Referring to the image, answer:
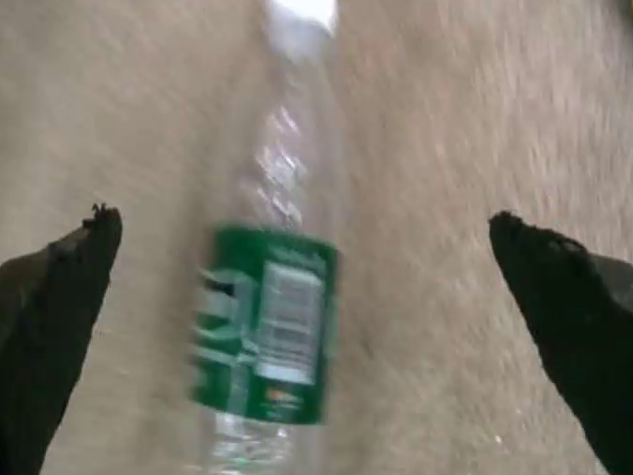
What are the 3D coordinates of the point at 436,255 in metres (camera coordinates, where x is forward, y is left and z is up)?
(0.239, -0.060, -0.007)

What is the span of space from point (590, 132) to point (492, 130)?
55 millimetres

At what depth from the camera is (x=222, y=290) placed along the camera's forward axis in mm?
161

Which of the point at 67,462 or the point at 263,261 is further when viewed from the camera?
the point at 67,462

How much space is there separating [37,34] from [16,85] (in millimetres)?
21

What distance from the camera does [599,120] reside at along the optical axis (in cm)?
25.7

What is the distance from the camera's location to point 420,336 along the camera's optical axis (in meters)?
0.236

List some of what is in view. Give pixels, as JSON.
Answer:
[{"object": "small clear bottle", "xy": [269, 302]}]

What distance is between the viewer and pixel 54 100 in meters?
0.204

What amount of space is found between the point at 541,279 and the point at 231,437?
106 millimetres

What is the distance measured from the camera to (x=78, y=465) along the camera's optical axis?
20.3cm

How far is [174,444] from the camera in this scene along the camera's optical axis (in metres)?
0.211

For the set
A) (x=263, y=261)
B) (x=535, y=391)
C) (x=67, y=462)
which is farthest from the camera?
(x=535, y=391)

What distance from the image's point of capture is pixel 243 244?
0.531 ft

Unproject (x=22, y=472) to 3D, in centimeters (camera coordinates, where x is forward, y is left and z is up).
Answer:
(7.6, 5.2, -3.1)

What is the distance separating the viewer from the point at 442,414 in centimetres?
23.7

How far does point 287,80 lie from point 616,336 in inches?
6.08

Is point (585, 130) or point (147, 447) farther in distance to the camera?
point (585, 130)
